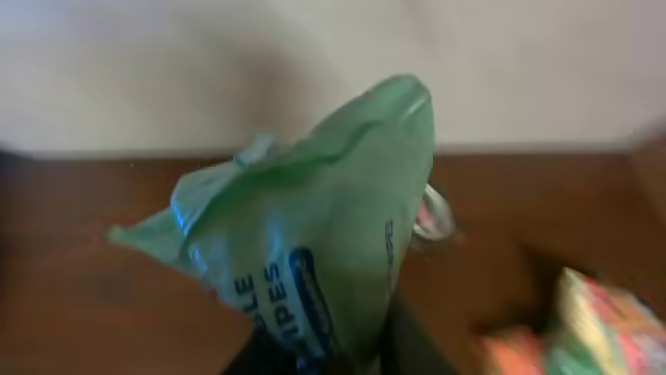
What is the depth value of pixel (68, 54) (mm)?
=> Somewhere near 175 mm.
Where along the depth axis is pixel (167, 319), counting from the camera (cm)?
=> About 24 cm from the camera.
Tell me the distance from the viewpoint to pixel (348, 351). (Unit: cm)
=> About 6 cm.
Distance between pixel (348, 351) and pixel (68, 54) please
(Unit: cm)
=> Around 20 cm.
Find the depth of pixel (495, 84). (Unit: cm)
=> I'd say 29 cm.
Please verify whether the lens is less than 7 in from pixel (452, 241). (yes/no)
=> No.
